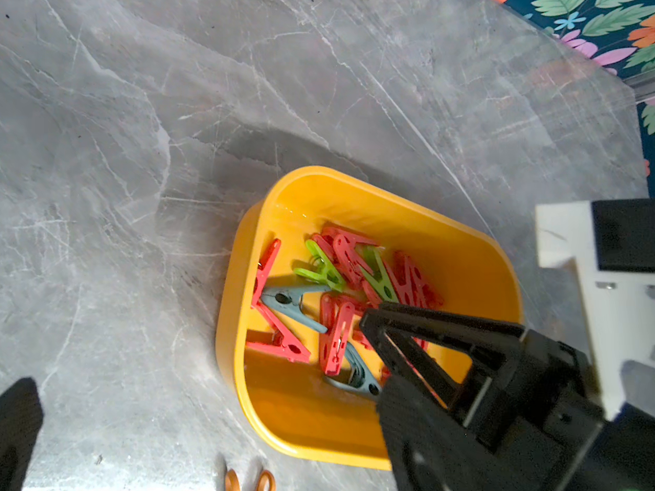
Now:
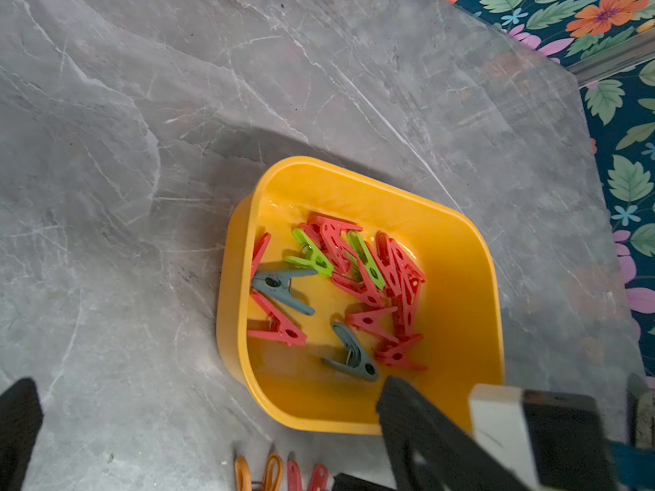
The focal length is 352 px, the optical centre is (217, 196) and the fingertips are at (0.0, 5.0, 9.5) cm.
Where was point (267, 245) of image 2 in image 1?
[276, 254]
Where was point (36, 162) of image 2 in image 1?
[43, 153]
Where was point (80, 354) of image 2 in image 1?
[75, 353]
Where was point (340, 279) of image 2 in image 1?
[351, 295]
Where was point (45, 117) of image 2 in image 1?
[54, 107]
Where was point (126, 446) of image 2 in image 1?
[115, 449]
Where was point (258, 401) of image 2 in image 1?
[251, 422]
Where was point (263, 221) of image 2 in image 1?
[274, 228]
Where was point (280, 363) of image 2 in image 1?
[279, 379]
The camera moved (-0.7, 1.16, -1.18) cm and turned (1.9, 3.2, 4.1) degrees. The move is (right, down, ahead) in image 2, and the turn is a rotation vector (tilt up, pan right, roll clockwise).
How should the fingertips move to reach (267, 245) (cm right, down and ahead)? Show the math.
In image 1: (276, 254)
Lens distortion: small
Without the rotation = (276, 254) rotated by (-1.9, -3.2, -4.1) degrees = (261, 262)
Disparity in y = 262 − 245 = 17 px
Pixels from centre = 262 − 196 = 66 px
Depth = (focal length × move down − pixels from centre × move ahead) / disparity = (352 × 1.16 − 66 × (-1.18)) / 17 = (408.32 − (-77.88)) / 17 = 486.2 / 17 = 28.6 cm
Right of the camera ≈ 4.0 cm
Down from the camera ≈ 3.7 cm
Offset = (right, down, depth) − fingertips = (4.0, 3.7, 28.6) − (0.0, 5.0, 9.5) = (4.0, -1.3, 19.1) cm
Would the fingertips close on that exact spot? no
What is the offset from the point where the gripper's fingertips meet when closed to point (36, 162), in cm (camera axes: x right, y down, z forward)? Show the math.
In image 1: (43, 153)
Lens distortion: small
Without the rotation = (43, 153) rotated by (-1.9, -3.2, -4.1) degrees = (16, 177)
Disparity in x = 16 − 36 = -20 px
Pixels from centre = 16 − 217 = -201 px
Depth = (focal length × move right − pixels from centre × move ahead) / disparity = (352 × (-0.7) − (-201) × (-1.18)) / (-20) = (-246.4 − 237.18) / (-20) = -483.58 / (-20) = 24.2 cm
Right of the camera ≈ -12.4 cm
Down from the camera ≈ -2.2 cm
Offset = (right, down, depth) − fingertips = (-12.4, -2.2, 24.2) − (0.0, 5.0, 9.5) = (-12.4, -7.2, 14.7) cm
Would the fingertips close on that exact spot? no
